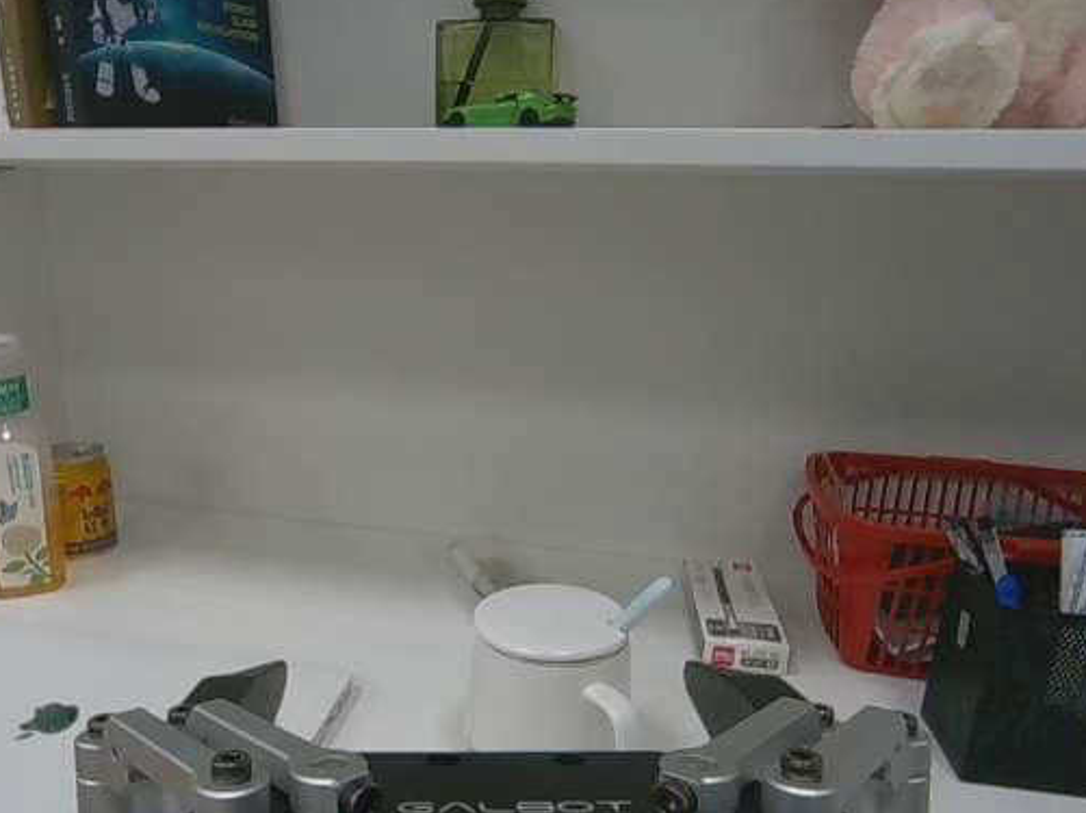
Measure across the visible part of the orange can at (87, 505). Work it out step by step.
True size ≈ 9.5 cm
Endpoints: (78, 443), (94, 550)
Size in the image = √((94 - 78)² + (550 - 443)²) = 108 px
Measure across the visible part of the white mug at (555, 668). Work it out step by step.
True size ≈ 8.0 cm
Endpoints: (473, 668), (629, 668)
Size in the image = 629 - 473 = 156 px
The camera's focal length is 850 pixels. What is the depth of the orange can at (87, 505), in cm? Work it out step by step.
Depth = focal length · true size / size in the image = 850 · 9.5 / 108 = 74.8 cm
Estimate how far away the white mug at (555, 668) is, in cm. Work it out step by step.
Depth = focal length · true size / size in the image = 850 · 8.0 / 156 = 43.6 cm
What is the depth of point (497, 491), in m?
0.779
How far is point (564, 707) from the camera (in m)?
0.425
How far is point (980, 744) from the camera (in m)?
0.468
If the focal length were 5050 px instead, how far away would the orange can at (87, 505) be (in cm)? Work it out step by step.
Depth = focal length · true size / size in the image = 5050 · 9.5 / 108 = 444.2 cm
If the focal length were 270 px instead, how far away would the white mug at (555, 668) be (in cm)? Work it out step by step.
Depth = focal length · true size / size in the image = 270 · 8.0 / 156 = 13.8 cm
